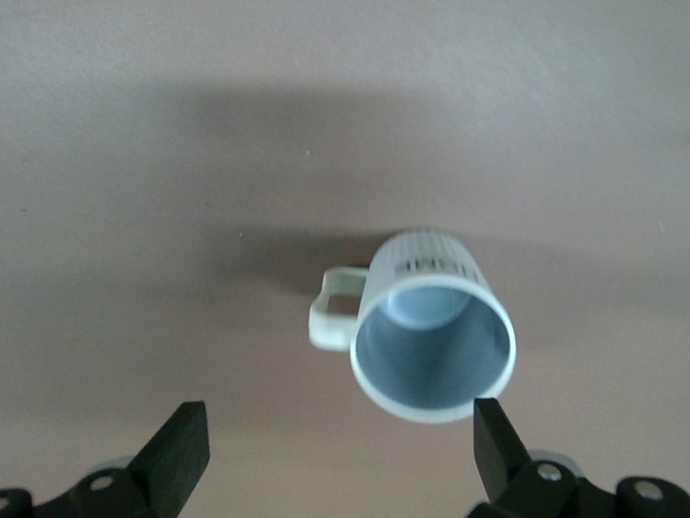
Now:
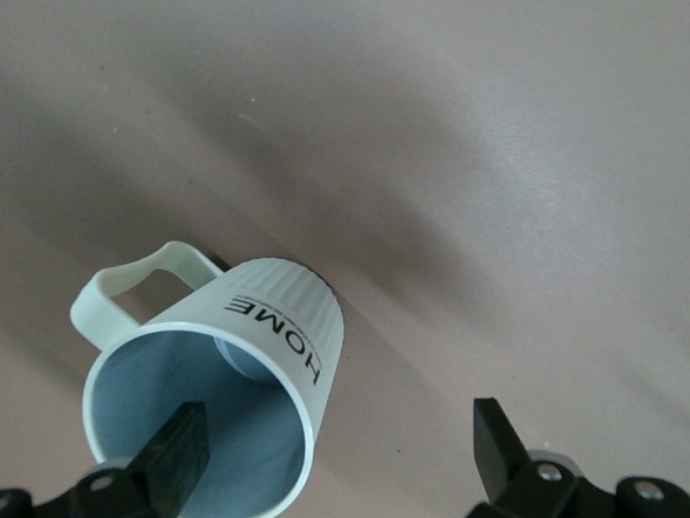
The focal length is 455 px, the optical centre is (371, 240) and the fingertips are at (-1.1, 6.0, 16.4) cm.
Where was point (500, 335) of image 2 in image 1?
[574, 179]
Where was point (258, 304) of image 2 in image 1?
[410, 259]
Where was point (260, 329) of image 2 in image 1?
[424, 270]
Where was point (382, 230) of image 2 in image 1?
[444, 168]
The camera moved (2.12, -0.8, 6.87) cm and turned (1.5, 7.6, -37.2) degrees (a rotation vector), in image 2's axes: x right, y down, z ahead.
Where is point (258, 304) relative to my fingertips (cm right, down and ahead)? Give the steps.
Match in image 1: (410, 259)
Lens distortion: small
Corrected for the turn = (410, 259) rotated by (-1.5, -7.6, 37.2) degrees = (331, 271)
Parallax in x = 331 − 258 = 73 px
Pixels from centre = 331 − 371 = -40 px
Depth = (focal length × move right − pixels from centre × move ahead) ÷ parallax = (455 × 2.12 − (-40) × 6.87) ÷ 73 = (964.6 − (-274.8)) ÷ 73 = 1239.4 ÷ 73 = 17.0 cm
Right of the camera = (x − centre x) × depth ÷ focal length = (258 − 371) × 17.0 ÷ 455 = -4.2 cm
Down from the camera = (y − centre y) × depth ÷ focal length = (304 − 240) × 17.0 ÷ 455 = 2.4 cm
Offset = (right, down, depth) − fingertips = (-4.2, 2.4, 17.0) − (-1.1, 6.0, 16.4) = (-3.1, -3.6, 0.6) cm
Would the fingertips close on that exact spot? no
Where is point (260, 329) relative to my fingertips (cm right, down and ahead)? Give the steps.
Match in image 1: (424, 270)
Lens distortion: small
Corrected for the turn = (424, 270) rotated by (-1.5, -7.6, 37.2) degrees = (335, 288)
Parallax in x = 335 − 260 = 75 px
Pixels from centre = 335 − 371 = -36 px
Depth = (focal length × move right − pixels from centre × move ahead) ÷ parallax = (455 × 2.12 − (-36) × 6.87) ÷ 75 = (964.6 − (-247.32)) ÷ 75 = 1211.92 ÷ 75 = 16.2 cm
Right of the camera = (x − centre x) × depth ÷ focal length = (260 − 371) × 16.2 ÷ 455 = -4.0 cm
Down from the camera = (y − centre y) × depth ÷ focal length = (329 − 240) × 16.2 ÷ 455 = 3.2 cm
Offset = (right, down, depth) − fingertips = (-4.0, 3.2, 16.2) − (-1.1, 6.0, 16.4) = (-2.9, -2.8, -0.2) cm
Would the fingertips close on that exact spot? no
